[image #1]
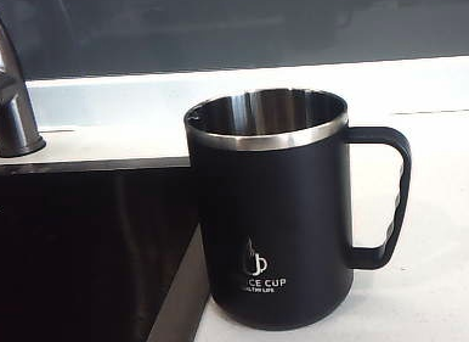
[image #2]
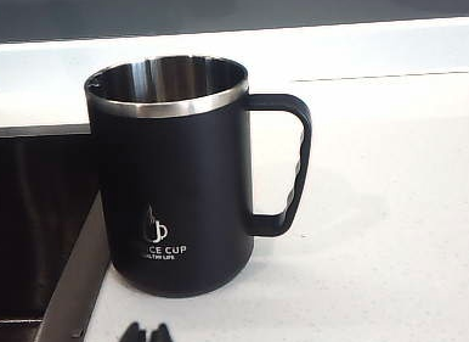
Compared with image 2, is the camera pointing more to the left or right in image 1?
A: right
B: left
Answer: B: left
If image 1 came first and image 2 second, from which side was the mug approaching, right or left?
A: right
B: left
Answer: A: right
